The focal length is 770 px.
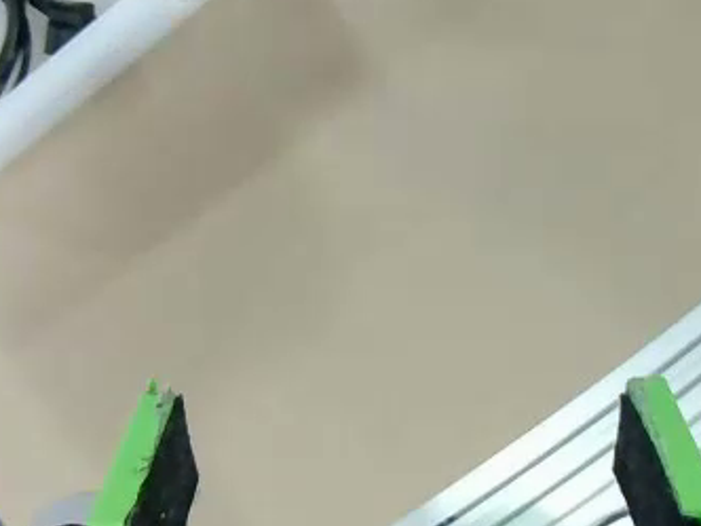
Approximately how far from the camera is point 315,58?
1.592 feet

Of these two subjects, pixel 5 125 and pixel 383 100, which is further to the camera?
pixel 383 100

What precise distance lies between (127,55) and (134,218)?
106 millimetres

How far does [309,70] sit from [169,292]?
0.171 meters

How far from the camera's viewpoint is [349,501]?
0.498m

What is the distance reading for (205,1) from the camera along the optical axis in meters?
0.485

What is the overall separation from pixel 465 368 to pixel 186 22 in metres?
0.294

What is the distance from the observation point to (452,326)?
49.0cm

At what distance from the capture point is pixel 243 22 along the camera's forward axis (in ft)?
1.595

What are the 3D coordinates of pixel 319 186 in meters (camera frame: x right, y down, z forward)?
(-0.020, -0.048, 0.489)

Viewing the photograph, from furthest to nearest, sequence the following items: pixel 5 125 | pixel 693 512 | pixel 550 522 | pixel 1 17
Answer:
pixel 550 522 > pixel 1 17 > pixel 5 125 > pixel 693 512

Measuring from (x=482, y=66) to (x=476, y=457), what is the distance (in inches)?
10.15

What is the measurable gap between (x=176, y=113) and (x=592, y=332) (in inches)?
12.22

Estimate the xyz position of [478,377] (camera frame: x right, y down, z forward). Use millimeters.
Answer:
(82, 75, 491)

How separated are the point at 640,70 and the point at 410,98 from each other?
0.519 feet

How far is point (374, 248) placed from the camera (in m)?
0.489

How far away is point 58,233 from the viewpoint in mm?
496

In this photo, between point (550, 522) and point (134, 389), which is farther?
point (550, 522)

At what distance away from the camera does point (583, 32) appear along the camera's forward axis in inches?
18.83

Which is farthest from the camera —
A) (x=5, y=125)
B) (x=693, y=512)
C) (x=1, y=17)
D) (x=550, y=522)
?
(x=550, y=522)

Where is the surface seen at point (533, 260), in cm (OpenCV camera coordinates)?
(11.8, -0.1, 48.6)

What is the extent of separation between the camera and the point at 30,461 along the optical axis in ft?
1.653

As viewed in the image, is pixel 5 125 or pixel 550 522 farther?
pixel 550 522
